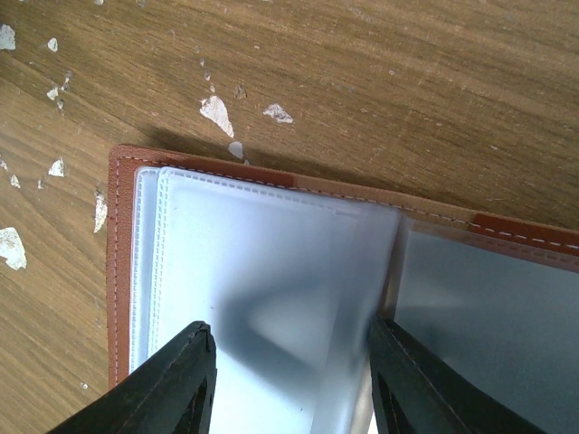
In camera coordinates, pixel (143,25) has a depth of 4.2 inches.
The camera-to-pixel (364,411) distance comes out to 3.9 inches.
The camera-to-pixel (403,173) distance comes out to 3.5 inches.
